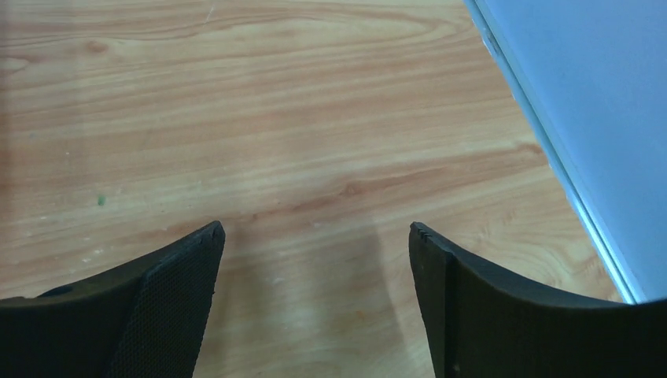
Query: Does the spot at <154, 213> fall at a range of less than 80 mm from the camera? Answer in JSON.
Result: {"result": false}
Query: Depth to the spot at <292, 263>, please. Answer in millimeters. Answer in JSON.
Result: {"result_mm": 167}
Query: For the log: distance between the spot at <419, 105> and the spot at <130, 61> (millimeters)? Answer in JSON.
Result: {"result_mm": 173}
